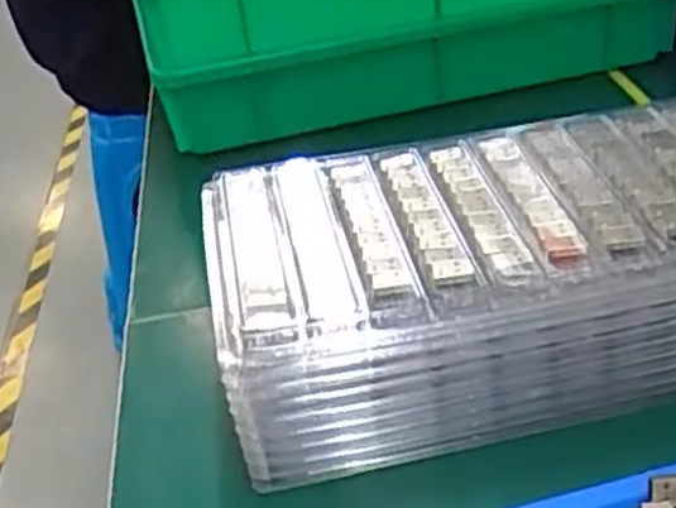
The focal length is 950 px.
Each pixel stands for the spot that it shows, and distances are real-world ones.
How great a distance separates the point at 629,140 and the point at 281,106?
345 millimetres

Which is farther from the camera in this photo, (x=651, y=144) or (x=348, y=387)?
(x=651, y=144)

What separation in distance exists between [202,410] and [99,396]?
163.7cm

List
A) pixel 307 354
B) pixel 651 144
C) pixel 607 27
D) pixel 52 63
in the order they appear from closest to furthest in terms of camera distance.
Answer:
pixel 307 354
pixel 651 144
pixel 607 27
pixel 52 63

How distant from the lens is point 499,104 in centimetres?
79.1

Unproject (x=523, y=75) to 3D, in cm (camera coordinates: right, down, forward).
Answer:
(15.2, -14.6, 77.3)

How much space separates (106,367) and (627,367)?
71.10 inches

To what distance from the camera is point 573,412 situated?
44.6cm

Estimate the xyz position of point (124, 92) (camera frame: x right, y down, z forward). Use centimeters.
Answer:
(-33.5, -25.3, 153.4)

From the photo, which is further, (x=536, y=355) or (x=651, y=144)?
(x=651, y=144)

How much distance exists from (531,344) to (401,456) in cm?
8.3

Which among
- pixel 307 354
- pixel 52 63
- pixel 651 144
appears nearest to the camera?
pixel 307 354

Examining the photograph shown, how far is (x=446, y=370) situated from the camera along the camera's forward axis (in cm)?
42.3

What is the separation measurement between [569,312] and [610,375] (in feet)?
0.16

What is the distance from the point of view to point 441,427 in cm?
44.0

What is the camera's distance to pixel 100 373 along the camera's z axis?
210.3cm

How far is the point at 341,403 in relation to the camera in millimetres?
423

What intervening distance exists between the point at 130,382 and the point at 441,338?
0.20 meters

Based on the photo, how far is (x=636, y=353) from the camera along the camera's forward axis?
43.2cm

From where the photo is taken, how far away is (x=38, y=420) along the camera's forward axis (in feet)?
6.67

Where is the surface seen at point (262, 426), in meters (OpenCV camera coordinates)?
(-0.034, 0.077, 0.423)

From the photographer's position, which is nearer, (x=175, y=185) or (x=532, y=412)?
(x=532, y=412)

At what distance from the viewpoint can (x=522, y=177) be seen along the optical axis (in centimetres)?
49.6
